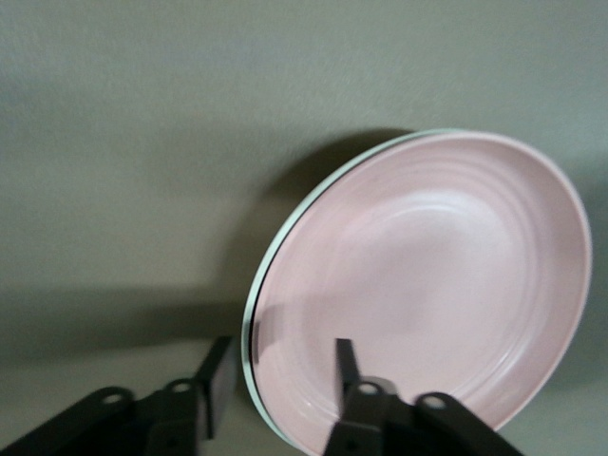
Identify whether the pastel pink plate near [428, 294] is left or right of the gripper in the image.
Right, I think.
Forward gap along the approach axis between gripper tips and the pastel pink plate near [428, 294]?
Still 1.2 in.
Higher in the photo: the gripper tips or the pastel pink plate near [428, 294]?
In the photo, the pastel pink plate near [428, 294] appears higher than the gripper tips.
